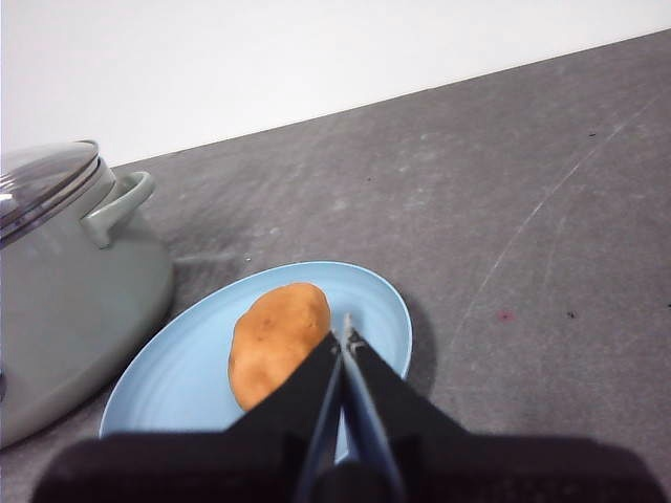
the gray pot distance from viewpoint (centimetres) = 32.1
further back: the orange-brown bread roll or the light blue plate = light blue plate
